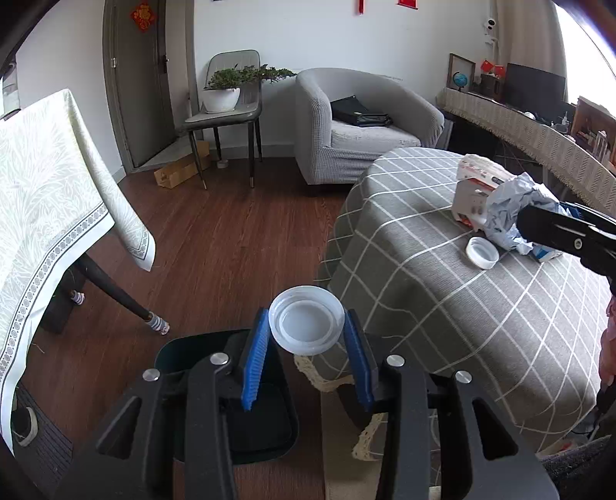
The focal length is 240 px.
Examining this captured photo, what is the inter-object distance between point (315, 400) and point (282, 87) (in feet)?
5.331

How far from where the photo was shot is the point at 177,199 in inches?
48.10

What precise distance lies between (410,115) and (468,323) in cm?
127.3

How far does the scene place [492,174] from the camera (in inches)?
7.73

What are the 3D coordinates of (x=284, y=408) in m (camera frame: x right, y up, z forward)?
(-0.055, -0.385, 0.501)

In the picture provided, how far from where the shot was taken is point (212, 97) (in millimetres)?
1000

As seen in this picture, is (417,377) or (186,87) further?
(186,87)

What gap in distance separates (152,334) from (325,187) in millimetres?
1101

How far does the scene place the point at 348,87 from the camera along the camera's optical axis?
1177mm

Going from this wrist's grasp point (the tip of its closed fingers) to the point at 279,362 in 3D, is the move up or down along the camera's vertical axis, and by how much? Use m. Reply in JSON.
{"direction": "down", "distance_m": 0.147}

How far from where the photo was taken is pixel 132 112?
1409 mm

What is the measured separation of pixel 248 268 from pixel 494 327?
2.650 feet

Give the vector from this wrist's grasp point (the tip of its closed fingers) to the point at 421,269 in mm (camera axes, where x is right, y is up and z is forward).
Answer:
(81, 25, 20)

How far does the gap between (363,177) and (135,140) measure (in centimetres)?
231.8

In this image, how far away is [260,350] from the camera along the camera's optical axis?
90 mm

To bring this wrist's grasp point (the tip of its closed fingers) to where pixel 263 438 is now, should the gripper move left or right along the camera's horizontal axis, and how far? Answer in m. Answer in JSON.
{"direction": "left", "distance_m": 0.101}

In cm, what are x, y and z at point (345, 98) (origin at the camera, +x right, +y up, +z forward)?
(24.0, 96.5, 121.2)

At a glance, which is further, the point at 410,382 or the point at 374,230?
the point at 374,230

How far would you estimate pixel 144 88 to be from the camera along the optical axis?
1.435 metres

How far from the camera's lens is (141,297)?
0.728m

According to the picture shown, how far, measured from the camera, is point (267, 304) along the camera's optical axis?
740 millimetres

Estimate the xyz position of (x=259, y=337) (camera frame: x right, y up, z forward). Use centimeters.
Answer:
(-1.9, -3.4, 9.3)

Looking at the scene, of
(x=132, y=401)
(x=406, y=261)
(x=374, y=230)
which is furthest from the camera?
(x=374, y=230)

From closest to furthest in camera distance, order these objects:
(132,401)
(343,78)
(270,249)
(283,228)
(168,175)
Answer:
(132,401) < (270,249) < (283,228) < (343,78) < (168,175)

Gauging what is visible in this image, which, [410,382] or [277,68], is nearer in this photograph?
[410,382]

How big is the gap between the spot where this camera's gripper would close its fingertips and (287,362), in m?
0.541

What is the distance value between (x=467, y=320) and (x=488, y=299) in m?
0.035
